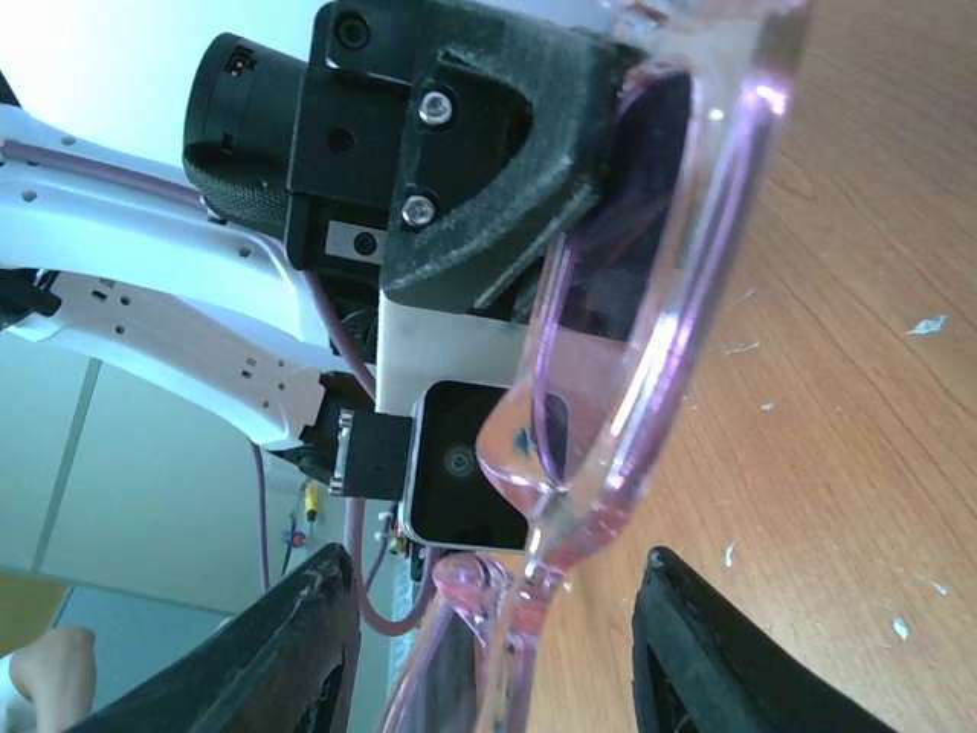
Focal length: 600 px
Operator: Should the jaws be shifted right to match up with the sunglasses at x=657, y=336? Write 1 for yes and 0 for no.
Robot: 1
